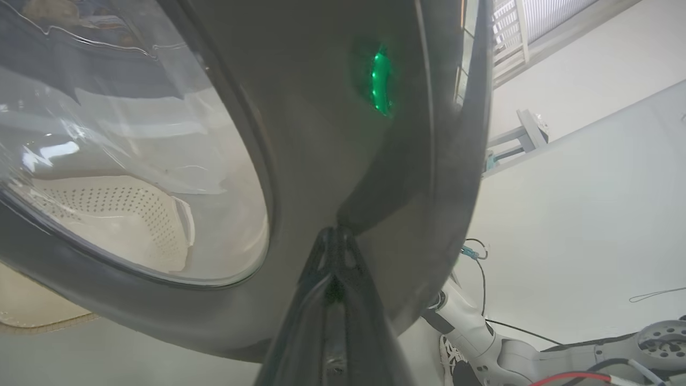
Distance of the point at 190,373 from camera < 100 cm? Yes
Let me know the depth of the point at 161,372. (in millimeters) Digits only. 464
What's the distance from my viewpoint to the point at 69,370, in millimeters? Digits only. 386
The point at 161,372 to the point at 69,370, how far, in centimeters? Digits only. 13.9
